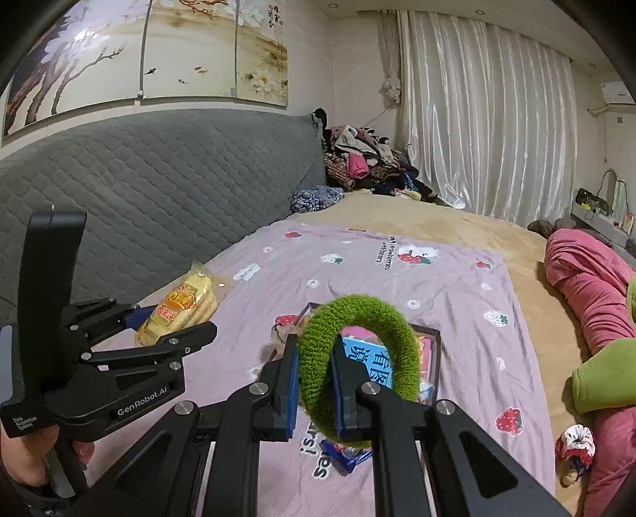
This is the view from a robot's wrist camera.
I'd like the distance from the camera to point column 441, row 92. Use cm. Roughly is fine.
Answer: about 163 centimetres
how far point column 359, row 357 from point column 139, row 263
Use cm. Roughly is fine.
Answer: about 67 centimetres
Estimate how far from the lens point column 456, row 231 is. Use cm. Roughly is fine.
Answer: about 102 centimetres
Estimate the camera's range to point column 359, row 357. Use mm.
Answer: about 454 millimetres
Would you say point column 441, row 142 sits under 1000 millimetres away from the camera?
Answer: no
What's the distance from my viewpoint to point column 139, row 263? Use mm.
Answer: about 602 millimetres
